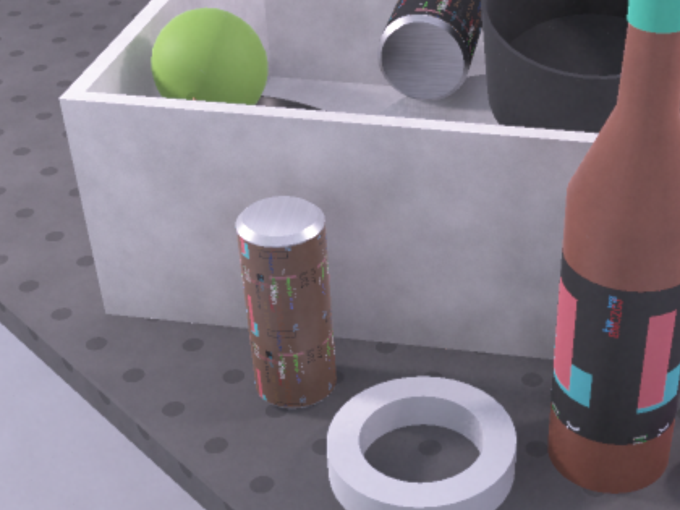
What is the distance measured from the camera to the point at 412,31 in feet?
2.984

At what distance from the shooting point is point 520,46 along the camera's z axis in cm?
93.9

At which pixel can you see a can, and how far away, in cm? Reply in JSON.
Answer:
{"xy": [433, 33], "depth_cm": 90.6}

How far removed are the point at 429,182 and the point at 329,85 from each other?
434 millimetres

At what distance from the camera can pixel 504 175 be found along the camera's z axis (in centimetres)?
71.7

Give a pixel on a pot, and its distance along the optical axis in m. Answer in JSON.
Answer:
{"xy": [585, 8], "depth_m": 0.948}

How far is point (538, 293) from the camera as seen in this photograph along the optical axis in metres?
0.760

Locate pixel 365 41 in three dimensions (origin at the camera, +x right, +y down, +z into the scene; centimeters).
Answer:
(2.5, -20.2, 111.9)

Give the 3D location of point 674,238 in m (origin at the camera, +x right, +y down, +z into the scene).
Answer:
(0.170, -0.009, 0.580)

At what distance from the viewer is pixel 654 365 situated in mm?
626

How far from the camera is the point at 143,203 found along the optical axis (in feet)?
2.607

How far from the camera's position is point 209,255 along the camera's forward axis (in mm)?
806

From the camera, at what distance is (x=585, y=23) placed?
3.102 feet
